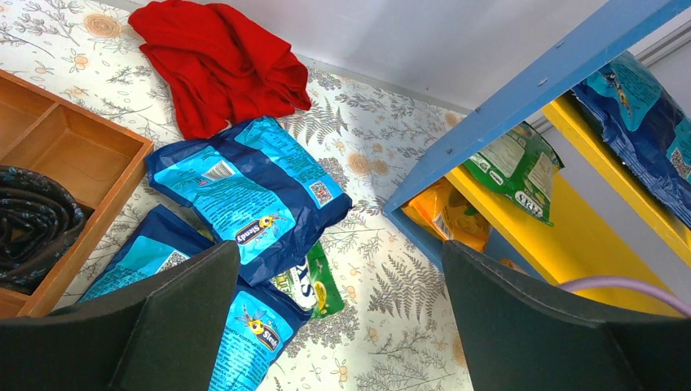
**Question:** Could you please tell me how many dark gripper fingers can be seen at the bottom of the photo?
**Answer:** Two dark gripper fingers can be seen.

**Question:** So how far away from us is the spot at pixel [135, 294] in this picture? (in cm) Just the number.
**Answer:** 8.5

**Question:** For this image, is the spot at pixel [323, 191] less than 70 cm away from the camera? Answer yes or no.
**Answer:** Yes

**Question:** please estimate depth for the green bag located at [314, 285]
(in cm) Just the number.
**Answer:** 41.6

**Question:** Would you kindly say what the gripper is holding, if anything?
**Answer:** Nothing at the moment

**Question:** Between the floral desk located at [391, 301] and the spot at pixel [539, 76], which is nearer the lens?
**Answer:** spot at pixel [539, 76]

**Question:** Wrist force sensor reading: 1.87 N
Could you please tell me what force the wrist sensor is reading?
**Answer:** 1.87 N

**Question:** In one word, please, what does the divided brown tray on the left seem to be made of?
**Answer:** Wood

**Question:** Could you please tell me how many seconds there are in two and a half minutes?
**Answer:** There are 150 seconds in two and a half minutes.

